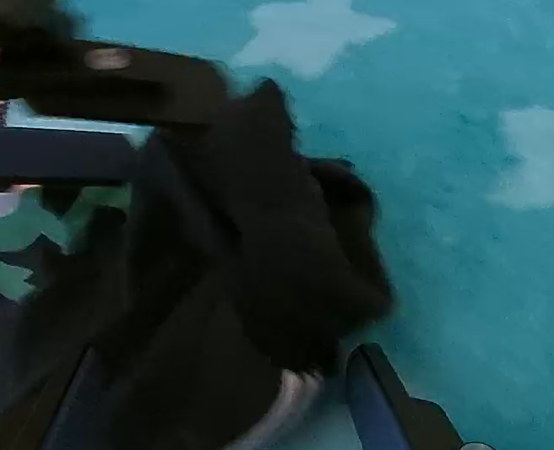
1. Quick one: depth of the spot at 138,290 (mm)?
138 mm
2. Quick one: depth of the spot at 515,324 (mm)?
126 mm
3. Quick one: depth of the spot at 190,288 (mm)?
133 mm
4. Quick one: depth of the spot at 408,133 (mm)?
163 mm
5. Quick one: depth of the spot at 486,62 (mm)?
163 mm
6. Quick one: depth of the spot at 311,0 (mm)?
205 mm
